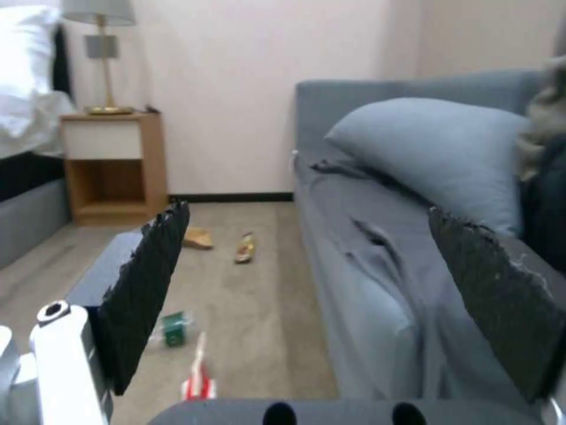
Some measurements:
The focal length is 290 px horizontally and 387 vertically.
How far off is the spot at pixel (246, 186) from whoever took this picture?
1.91 meters
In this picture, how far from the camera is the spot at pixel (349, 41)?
1.74 meters
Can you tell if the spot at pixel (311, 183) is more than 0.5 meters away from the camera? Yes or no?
yes
